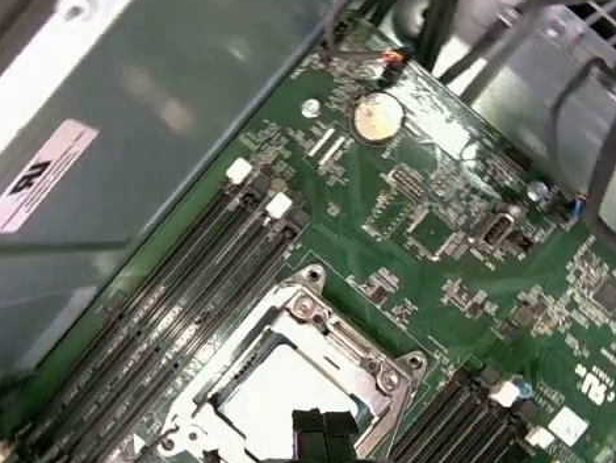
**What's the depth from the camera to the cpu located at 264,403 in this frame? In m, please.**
Roughly 0.209m.

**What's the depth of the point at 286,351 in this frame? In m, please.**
Roughly 0.210m.

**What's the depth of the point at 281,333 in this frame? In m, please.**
Roughly 0.211m.

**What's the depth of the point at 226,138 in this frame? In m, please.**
Roughly 0.214m.

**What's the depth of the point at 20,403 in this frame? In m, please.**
Roughly 0.214m.

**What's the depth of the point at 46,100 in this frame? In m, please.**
Roughly 0.070m.

